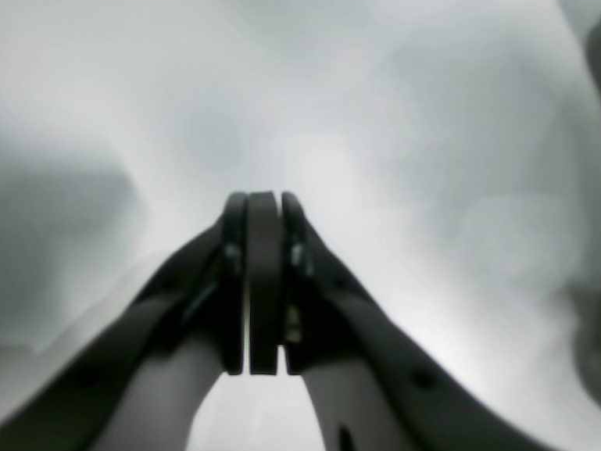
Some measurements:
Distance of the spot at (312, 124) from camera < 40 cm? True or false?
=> True
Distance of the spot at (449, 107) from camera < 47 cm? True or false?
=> True
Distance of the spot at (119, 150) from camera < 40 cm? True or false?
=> True
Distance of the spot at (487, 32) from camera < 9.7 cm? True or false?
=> False
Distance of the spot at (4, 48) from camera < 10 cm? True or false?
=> False
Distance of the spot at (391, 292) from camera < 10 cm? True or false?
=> False
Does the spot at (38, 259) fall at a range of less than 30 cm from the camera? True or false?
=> True
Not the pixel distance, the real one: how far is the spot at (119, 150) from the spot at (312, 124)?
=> Roughly 8.3 cm
